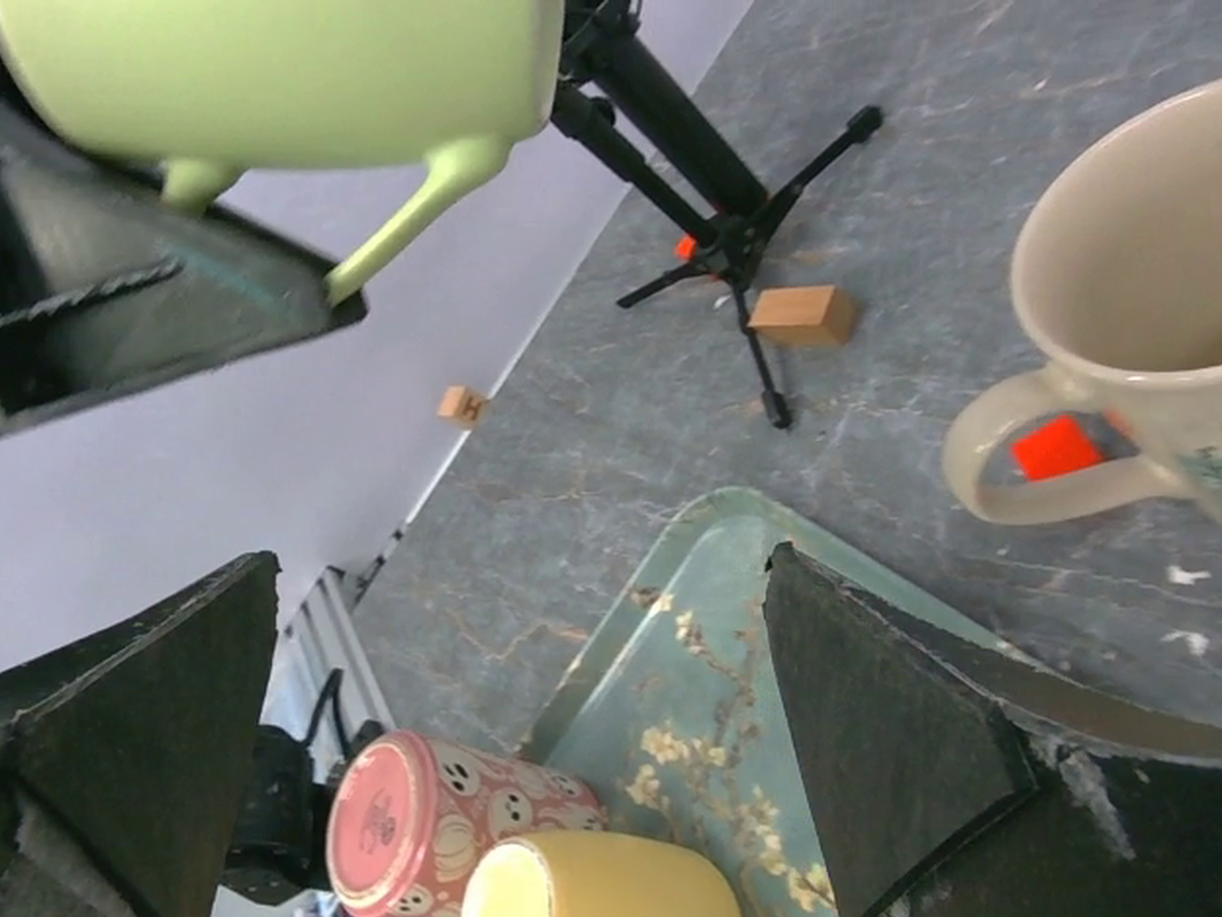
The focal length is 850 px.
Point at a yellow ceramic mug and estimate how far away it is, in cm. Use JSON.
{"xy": [566, 882], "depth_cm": 32.2}
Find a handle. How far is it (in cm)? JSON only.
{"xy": [1038, 392], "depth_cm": 24.4}
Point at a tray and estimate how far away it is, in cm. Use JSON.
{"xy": [658, 723], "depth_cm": 44.5}
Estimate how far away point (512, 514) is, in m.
0.634
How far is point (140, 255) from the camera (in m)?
0.189
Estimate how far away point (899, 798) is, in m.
0.096
